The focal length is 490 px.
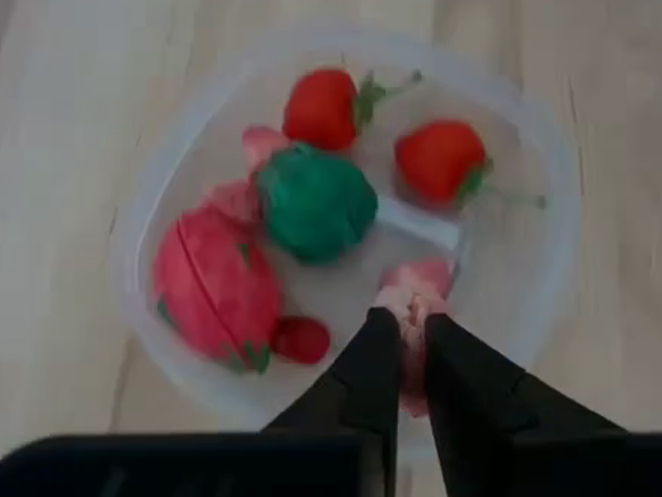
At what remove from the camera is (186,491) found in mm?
37

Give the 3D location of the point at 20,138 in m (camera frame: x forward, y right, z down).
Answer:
(0.276, -0.169, -0.060)

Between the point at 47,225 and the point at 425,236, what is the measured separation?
0.195 m

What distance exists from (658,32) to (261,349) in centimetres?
27.9

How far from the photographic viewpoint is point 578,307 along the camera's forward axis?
0.227 meters

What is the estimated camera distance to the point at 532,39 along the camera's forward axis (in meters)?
0.269

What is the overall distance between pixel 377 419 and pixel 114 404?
0.208 m

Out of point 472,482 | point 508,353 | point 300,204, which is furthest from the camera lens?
point 508,353

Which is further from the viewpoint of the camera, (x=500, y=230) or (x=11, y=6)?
(x=11, y=6)

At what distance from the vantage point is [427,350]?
0.307 ft

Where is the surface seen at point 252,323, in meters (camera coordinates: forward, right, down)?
(0.197, -0.031, 0.030)

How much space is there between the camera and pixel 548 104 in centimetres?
25.7

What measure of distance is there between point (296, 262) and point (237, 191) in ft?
0.151

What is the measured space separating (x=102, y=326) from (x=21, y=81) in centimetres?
15.2

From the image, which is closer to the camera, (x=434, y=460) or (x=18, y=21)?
(x=434, y=460)

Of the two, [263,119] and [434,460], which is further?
[263,119]

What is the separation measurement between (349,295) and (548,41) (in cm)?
18.4

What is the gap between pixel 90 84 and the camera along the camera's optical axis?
28.2cm

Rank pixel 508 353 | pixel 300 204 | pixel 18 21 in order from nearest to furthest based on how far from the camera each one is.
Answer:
pixel 300 204, pixel 508 353, pixel 18 21

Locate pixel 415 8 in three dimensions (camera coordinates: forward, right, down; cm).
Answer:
(28.0, 4.9, -14.0)

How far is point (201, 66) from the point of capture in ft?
0.917

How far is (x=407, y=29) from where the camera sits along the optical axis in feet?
0.907

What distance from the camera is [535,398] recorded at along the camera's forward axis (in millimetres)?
64
